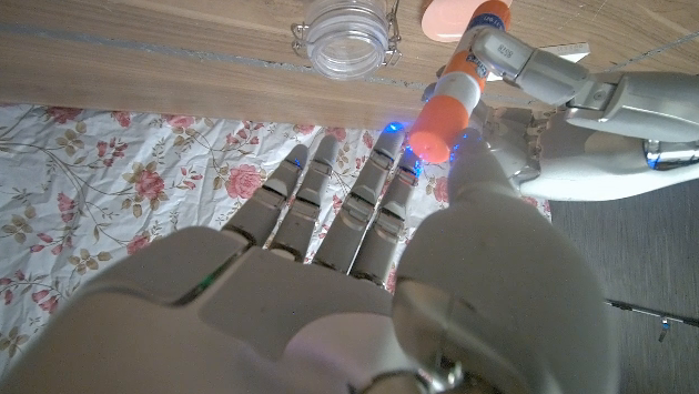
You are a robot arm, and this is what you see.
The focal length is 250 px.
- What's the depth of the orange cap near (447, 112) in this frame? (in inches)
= 5.5
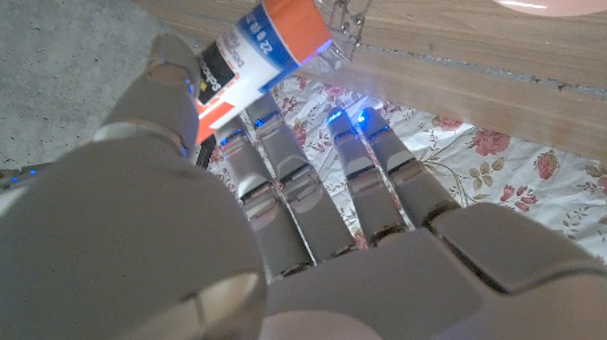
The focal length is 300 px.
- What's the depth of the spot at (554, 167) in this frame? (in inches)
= 18.6
